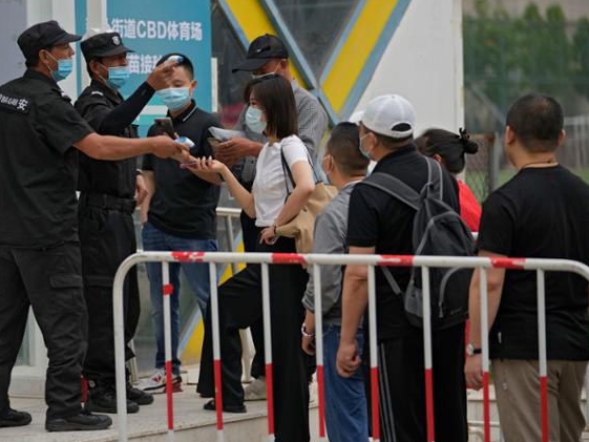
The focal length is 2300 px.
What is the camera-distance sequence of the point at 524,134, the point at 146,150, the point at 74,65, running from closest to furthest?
the point at 524,134 < the point at 146,150 < the point at 74,65

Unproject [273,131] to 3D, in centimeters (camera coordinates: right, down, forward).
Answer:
(-10, -45, 1148)

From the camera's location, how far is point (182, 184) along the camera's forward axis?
521 inches

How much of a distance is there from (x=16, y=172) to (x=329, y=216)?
1.78 m

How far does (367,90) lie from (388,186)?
9127 mm

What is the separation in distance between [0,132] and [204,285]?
246 centimetres

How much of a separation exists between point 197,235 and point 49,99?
2439mm

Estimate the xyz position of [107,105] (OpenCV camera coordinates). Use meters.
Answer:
(-0.98, -0.60, 12.01)

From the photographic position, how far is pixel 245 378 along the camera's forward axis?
1419 centimetres

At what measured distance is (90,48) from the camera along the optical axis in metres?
12.0

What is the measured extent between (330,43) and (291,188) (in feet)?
22.5

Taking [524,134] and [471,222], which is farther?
[471,222]

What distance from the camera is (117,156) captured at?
36.3 feet

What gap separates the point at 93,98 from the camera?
39.4ft

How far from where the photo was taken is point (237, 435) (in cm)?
1196

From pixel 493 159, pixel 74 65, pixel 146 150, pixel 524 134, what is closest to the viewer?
pixel 524 134

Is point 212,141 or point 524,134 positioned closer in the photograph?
point 524,134

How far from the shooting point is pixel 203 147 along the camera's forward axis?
1306 centimetres

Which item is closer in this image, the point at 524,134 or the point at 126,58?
the point at 524,134

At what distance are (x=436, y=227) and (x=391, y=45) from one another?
9.65 meters

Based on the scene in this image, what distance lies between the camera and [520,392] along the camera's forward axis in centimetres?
868

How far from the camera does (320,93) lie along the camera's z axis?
57.6 feet

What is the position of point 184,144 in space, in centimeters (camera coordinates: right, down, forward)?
(-54, -38, 1130)
